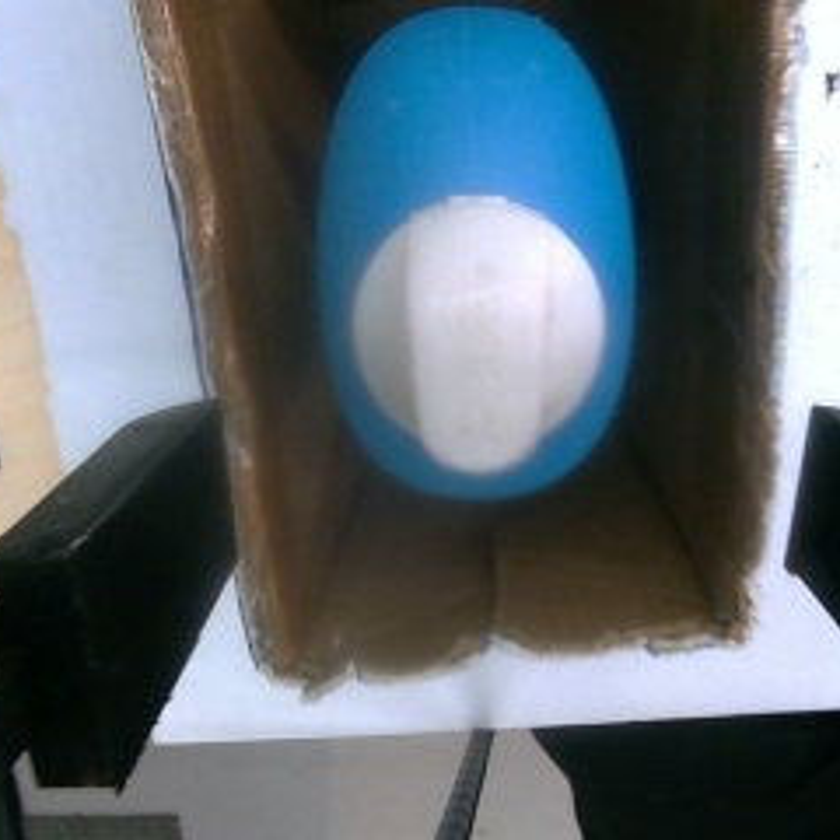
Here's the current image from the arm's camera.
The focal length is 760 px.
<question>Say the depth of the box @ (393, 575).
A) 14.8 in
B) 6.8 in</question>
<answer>B) 6.8 in</answer>
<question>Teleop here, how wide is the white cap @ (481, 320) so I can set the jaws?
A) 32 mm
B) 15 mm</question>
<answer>A) 32 mm</answer>
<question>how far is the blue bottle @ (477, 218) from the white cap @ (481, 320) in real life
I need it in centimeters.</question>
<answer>1.3 cm</answer>
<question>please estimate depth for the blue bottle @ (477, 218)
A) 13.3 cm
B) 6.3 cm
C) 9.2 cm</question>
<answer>C) 9.2 cm</answer>
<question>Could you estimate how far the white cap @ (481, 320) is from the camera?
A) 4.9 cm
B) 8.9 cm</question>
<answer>B) 8.9 cm</answer>
